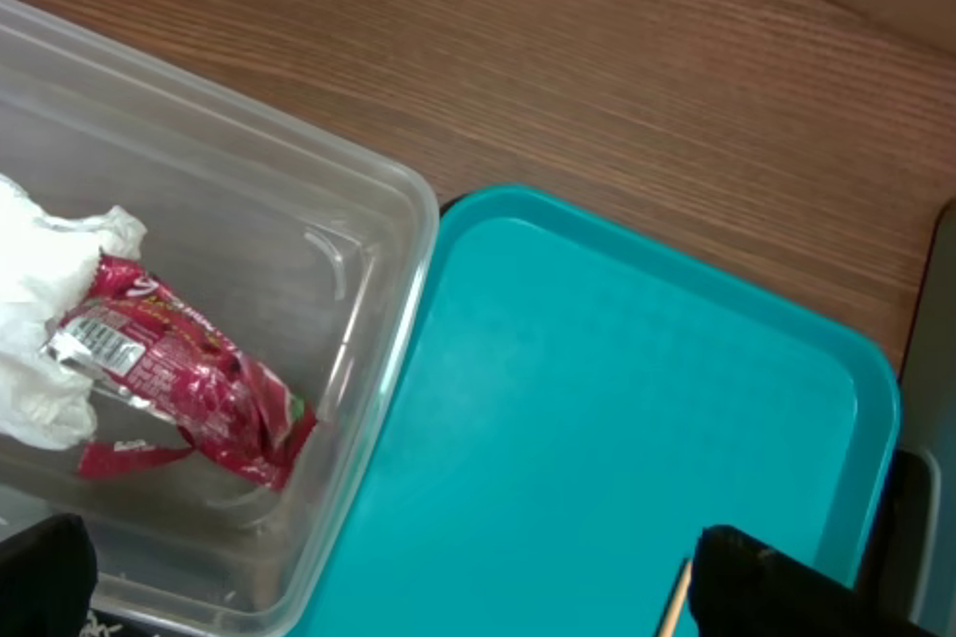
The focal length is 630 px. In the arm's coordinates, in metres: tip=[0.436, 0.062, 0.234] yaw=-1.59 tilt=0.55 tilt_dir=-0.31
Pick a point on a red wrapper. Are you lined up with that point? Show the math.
Red wrapper: pixel (132, 335)
Where the gripper would land: (312, 422)
Gap right in the picture ≈ -0.075 m
Gap up in the picture ≈ 0.040 m
Picture right, in the arm's axes = (cos(yaw), sin(yaw)) = (cos(-1.59), sin(-1.59)) = (-0.019, -1.000)
Picture up, in the arm's axes = (-sin(yaw), cos(yaw)) = (1.000, -0.019)
Move = gap right × picture right + gap up × picture up = -0.075 × (-0.019, -1.000) + 0.040 × (1.000, -0.019) = (0.041, 0.074) m
Goal = tip + move = (0.436, 0.062) + (0.041, 0.074) = (0.477, 0.136) m
Distance to move = √(0.041² + 0.074²) = 0.085 m
Lined up (within 0.02 m)? 0.085 ≥ 0.02, so no
